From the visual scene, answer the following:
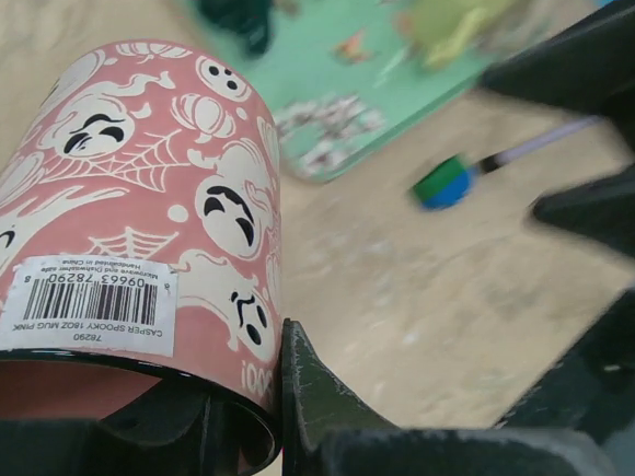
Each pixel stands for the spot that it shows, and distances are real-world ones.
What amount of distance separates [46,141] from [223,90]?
0.050 meters

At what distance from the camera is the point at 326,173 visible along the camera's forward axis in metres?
0.500

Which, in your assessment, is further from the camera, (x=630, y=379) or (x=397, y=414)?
(x=630, y=379)

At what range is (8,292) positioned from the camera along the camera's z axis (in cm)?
7.3

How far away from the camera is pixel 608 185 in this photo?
0.168 meters

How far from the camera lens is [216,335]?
83mm

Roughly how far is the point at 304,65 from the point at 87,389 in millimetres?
458

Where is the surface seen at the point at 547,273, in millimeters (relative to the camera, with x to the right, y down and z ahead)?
(285, 44, 600)

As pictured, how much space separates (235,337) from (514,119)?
621mm

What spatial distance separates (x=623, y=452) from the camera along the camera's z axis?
585mm

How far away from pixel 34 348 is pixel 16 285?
0.043 feet

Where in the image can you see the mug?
(145,202)

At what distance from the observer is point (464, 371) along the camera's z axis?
0.528 metres

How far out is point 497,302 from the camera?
1.842 ft

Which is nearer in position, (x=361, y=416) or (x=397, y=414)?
(x=361, y=416)

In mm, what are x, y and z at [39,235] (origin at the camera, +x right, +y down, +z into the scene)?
(-50, 0, 80)

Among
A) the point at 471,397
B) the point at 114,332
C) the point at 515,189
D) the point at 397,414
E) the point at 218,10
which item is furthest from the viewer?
the point at 515,189

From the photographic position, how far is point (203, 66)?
135 millimetres
